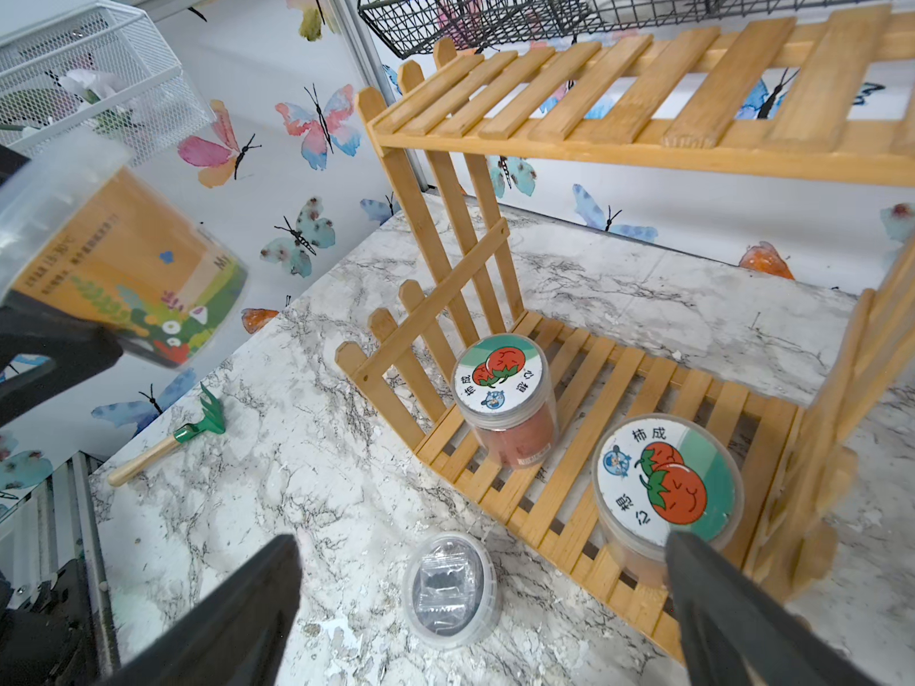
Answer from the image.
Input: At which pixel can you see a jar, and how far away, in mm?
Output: (504,371), 320 millimeters
